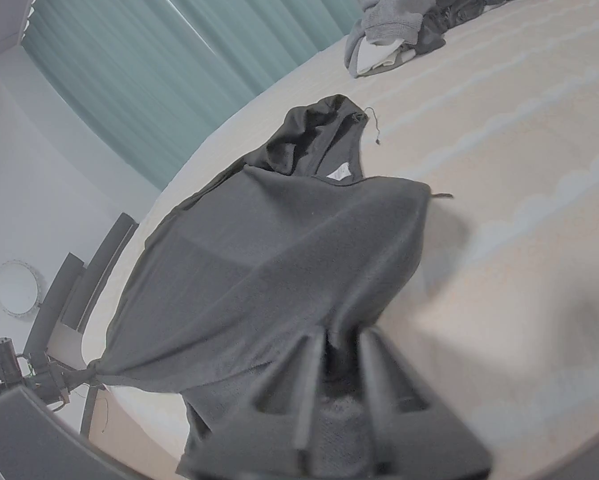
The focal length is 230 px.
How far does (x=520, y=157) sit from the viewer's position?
0.308 feet

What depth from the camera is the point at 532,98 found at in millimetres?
98

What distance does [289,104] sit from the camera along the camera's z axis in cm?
51.0

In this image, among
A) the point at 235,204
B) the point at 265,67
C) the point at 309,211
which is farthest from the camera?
the point at 265,67

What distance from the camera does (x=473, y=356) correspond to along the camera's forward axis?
0.07 metres

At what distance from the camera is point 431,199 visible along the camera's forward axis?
128 mm

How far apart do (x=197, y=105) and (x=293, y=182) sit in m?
1.90

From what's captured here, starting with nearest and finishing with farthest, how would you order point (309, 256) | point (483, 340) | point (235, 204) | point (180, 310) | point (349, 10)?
point (483, 340)
point (309, 256)
point (180, 310)
point (235, 204)
point (349, 10)

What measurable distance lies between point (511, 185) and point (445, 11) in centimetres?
40.7

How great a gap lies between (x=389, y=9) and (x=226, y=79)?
5.317 ft

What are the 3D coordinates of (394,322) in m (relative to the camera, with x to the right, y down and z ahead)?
(0.047, 0.043, 0.109)

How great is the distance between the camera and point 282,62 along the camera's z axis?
1.29 meters

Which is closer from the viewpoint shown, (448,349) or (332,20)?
(448,349)

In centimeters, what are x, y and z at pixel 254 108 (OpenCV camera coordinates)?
(-20.5, -54.3, 87.7)

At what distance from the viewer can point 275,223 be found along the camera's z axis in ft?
0.80

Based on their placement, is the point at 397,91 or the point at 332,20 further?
the point at 332,20

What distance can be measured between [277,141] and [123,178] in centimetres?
272.2

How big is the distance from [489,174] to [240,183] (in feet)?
1.16

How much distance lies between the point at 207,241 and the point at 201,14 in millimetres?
1710

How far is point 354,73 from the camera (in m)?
0.33

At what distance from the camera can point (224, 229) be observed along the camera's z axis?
0.32 metres

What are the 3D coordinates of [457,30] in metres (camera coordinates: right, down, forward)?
(0.250, -0.337, 0.224)

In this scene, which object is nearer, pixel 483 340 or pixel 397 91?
pixel 483 340
